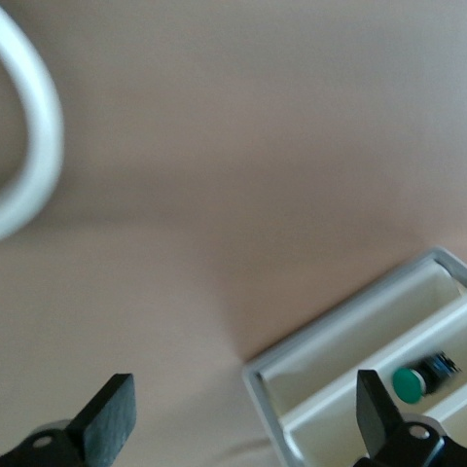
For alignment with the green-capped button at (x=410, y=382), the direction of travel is right.
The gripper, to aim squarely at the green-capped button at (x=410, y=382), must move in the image down.
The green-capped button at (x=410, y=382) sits 40.8 cm from the camera.
